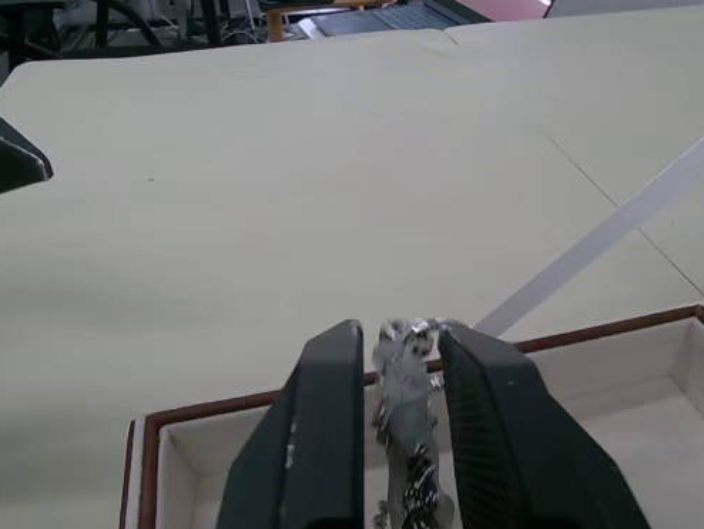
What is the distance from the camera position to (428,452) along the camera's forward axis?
0.095 meters

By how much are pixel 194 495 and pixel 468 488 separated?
0.098 metres

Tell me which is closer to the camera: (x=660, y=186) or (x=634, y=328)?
(x=660, y=186)

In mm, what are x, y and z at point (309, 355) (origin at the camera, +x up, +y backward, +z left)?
(-14, -85, 6)

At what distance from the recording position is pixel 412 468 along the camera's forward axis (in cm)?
9.4

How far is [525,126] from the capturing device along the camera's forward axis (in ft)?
1.264

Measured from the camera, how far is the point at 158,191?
0.329 metres

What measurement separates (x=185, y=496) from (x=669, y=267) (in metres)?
0.229

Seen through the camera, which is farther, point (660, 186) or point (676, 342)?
point (676, 342)

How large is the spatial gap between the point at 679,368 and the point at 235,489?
150mm

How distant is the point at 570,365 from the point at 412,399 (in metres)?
0.078

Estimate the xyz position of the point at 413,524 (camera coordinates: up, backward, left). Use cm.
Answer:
(-4.5, -9.4, -1.1)

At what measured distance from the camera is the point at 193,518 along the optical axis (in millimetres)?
146

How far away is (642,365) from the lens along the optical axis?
16.2 centimetres

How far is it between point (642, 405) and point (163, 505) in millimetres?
140

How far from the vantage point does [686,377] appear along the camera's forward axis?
0.163m

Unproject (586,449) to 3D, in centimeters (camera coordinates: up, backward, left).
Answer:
(-2.2, -6.5, -2.8)

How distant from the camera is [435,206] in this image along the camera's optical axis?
11.98 inches

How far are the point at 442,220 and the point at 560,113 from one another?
17.2 cm

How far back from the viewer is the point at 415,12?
1007mm
